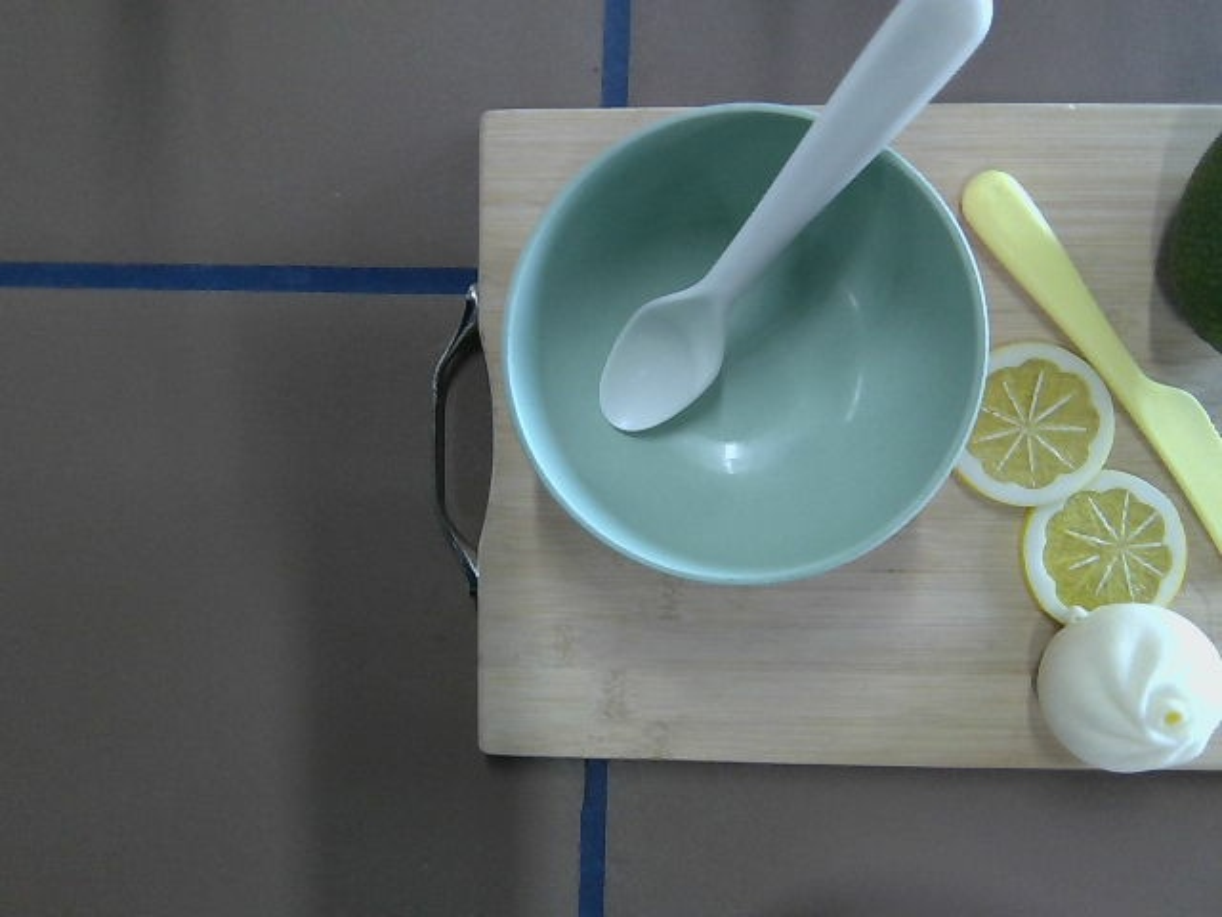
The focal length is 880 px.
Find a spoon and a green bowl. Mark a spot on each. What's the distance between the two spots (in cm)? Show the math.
Spoon: pixel (669, 352), depth ≈ 28.7 cm
Green bowl: pixel (833, 421), depth ≈ 29.0 cm
Offset in the image plane ≈ 5.8 cm
Depth offset = 29.0 - 28.7 = 0.3 cm
Distance = sqrt(offset in the image plane^2 + depth offset^2) = sqrt(5.8^2 + 0.3^2) = 5.8 cm
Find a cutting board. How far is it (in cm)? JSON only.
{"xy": [898, 658], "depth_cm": 32.4}
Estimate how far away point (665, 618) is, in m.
0.327
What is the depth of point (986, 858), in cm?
33.9
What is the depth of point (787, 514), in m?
0.278
